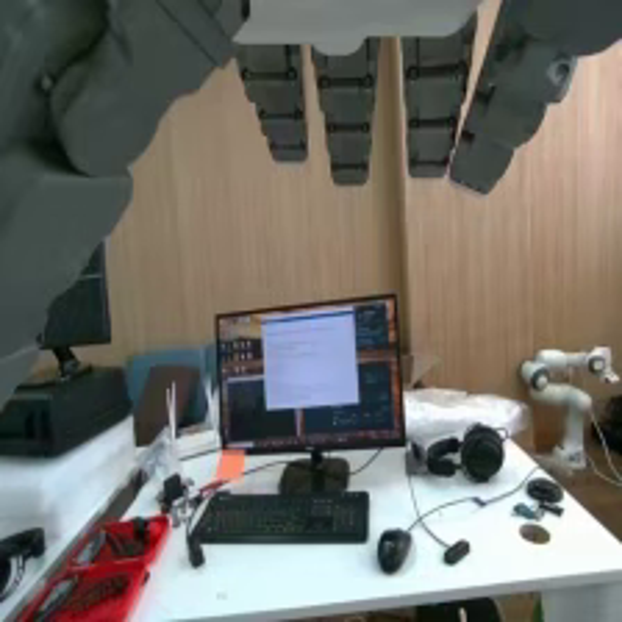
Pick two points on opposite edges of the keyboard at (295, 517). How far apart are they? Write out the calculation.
True span ~ 43.3 cm
Edges: (201, 517), (367, 517)
Apparent span = 367 - 201 = 166 px
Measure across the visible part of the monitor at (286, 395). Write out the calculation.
True span ~ 52.4 cm
Edges: (221, 399), (402, 389)
Apparent span = sqrt((402 - 221)**2 + (399 - 389)**2) = 181 px
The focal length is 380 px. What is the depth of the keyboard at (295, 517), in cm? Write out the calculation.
Distance = focal length * true span / apparent span = 380 * 43.3 / 166 = 99.1 cm
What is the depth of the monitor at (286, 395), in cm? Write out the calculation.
Distance = focal length * true span / apparent span = 380 * 52.4 / 181 = 110.0 cm
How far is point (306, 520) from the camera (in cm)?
93.0
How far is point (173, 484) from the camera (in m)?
1.101
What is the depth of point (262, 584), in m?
0.786
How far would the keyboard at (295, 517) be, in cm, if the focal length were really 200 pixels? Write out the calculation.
Distance = focal length * true span / apparent span = 200 * 43.3 / 166 = 52.2 cm
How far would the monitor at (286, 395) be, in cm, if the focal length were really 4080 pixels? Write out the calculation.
Distance = focal length * true span / apparent span = 4080 * 52.4 / 181 = 1181.2 cm
